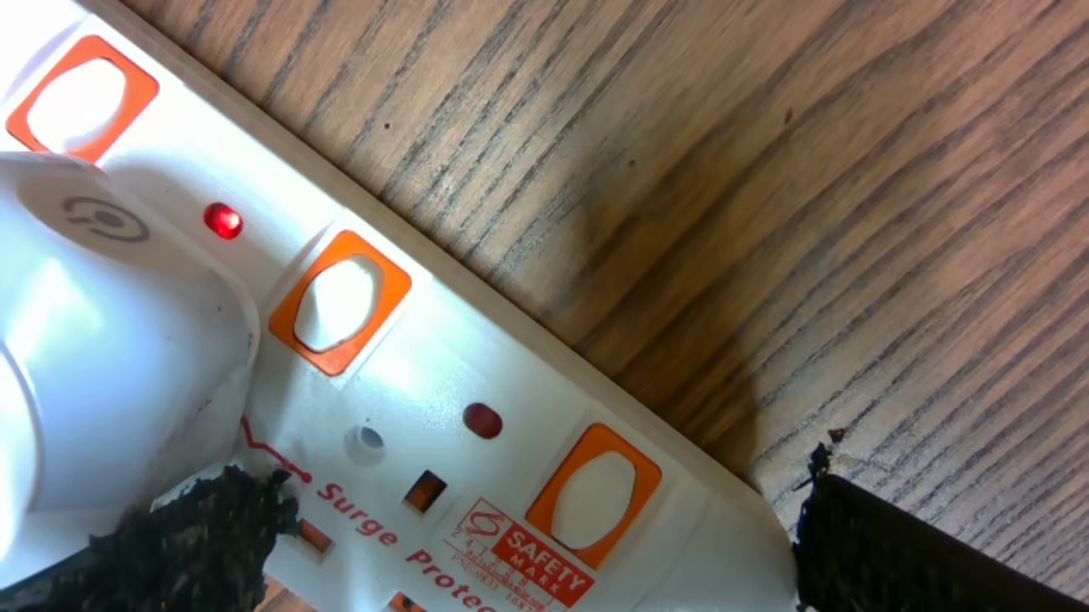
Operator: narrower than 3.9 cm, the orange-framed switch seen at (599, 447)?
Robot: Yes.
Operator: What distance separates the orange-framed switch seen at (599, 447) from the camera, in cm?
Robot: 9.6 cm.
